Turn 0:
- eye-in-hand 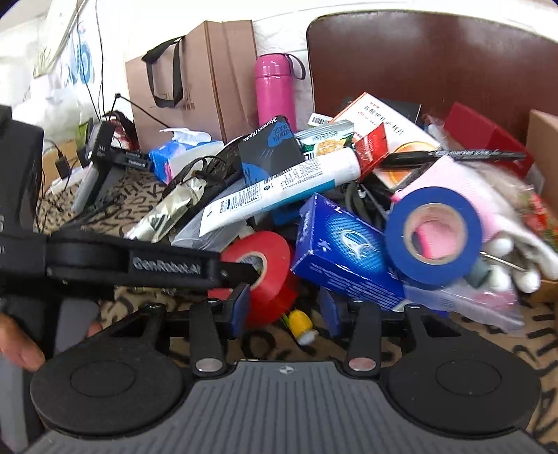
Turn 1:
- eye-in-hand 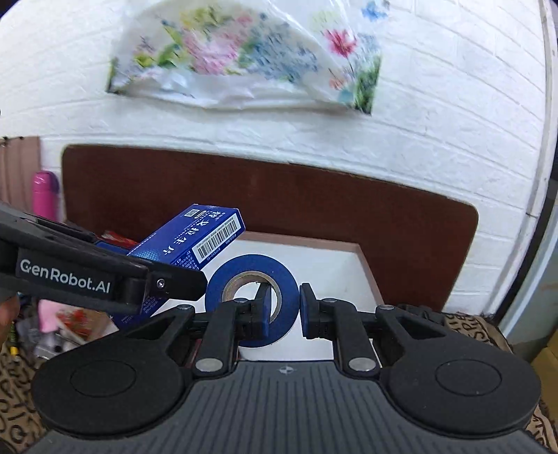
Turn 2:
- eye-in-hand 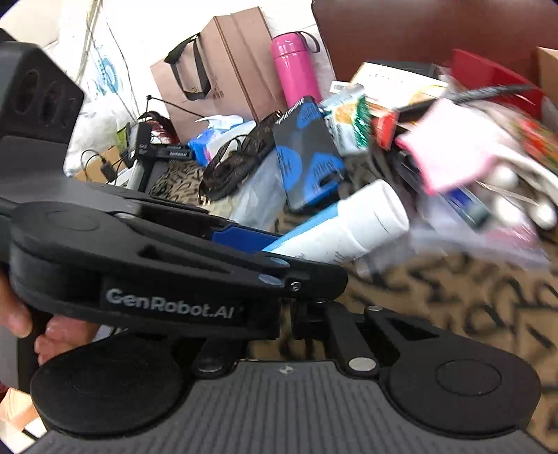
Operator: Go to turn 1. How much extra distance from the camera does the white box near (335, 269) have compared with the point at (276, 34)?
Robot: About 14.3 centimeters
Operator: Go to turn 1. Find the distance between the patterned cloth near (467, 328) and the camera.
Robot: About 40.1 centimeters
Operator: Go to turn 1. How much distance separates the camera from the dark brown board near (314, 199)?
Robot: About 40.5 centimeters
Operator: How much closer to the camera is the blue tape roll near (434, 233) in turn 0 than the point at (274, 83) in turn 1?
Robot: 20.7 centimeters
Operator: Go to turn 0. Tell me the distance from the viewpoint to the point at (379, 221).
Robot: About 19.1 centimeters
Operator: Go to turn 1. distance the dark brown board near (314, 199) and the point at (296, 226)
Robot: About 5.3 centimeters
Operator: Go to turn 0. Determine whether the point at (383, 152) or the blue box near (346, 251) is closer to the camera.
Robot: The blue box near (346, 251)
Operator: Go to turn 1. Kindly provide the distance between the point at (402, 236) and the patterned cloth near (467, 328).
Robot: About 25.1 centimeters
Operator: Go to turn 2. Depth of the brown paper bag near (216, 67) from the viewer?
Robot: About 42.0 centimeters
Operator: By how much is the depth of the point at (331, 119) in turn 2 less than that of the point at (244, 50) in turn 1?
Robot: 6.3 centimeters
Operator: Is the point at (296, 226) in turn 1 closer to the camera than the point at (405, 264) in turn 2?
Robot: No
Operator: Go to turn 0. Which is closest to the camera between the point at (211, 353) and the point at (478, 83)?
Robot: The point at (211, 353)
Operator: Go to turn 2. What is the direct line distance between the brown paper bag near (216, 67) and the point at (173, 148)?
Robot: About 19.9 centimeters
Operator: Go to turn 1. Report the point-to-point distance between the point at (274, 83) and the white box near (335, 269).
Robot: About 31.4 centimeters
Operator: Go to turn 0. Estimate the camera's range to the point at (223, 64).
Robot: About 36.7 centimeters
